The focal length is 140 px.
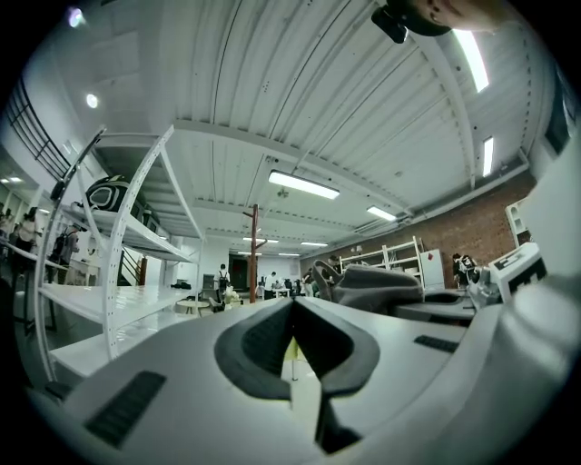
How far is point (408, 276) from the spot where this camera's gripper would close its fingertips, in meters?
0.162

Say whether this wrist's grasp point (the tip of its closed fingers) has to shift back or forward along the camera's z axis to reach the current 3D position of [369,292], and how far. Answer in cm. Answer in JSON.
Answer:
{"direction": "forward", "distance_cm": 4.9}

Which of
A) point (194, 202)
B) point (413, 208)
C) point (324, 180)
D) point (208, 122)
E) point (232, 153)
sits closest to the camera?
point (208, 122)

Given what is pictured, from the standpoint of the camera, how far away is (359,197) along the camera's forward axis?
9.163ft

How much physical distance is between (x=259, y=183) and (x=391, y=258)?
14.145 ft

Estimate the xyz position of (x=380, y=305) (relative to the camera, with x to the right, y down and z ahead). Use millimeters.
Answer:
(120, 97, 147)

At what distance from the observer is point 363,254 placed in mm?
4234

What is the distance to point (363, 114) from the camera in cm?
116.3

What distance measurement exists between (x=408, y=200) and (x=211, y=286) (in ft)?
22.503

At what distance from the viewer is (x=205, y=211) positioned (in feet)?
10.152

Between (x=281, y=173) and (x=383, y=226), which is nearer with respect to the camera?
(x=281, y=173)

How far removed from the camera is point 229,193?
2589 mm

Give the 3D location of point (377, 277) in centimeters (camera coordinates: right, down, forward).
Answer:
(12.7, 6.7, 17.3)

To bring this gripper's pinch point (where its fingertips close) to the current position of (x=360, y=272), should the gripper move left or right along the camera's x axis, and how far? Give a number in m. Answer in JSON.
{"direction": "right", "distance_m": 0.100}

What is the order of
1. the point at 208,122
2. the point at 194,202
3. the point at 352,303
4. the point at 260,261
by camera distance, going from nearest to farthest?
the point at 352,303
the point at 208,122
the point at 194,202
the point at 260,261

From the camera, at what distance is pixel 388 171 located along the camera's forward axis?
1969 millimetres

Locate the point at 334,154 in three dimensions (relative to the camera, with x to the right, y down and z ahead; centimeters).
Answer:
(63.7, -109.6, 174.7)

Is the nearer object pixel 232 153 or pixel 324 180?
pixel 232 153

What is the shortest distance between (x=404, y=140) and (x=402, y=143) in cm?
5.2

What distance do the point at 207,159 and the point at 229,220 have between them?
2.190 meters

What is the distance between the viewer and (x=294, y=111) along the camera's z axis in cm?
119.1

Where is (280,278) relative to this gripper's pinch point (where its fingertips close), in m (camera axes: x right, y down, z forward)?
(-0.411, 1.897, 5.405)

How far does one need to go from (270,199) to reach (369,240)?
3743 mm

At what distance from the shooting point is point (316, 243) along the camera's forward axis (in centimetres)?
491.4

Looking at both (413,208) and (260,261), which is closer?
(413,208)

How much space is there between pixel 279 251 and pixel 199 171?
3.852m

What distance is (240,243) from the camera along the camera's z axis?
16.885ft
